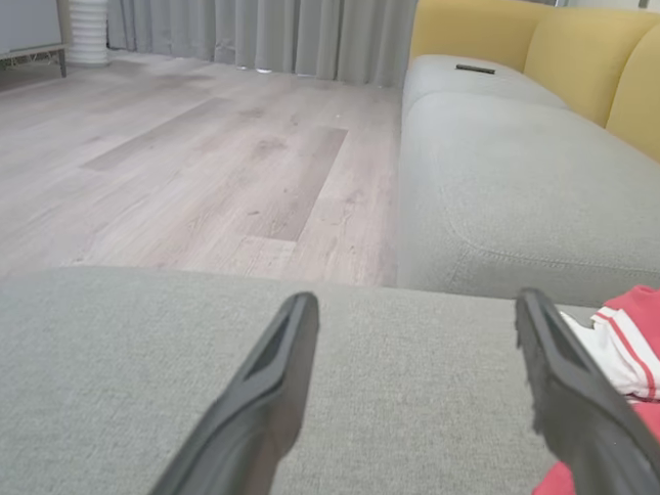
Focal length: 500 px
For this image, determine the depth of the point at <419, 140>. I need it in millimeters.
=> ~1114 mm.
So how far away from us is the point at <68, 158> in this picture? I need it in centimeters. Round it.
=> ~171 cm.
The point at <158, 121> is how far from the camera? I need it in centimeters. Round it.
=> ~219 cm.
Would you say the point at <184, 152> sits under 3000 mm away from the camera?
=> Yes.
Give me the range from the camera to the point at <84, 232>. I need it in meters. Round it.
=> ~1.27 m.
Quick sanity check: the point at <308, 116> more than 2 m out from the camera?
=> Yes.
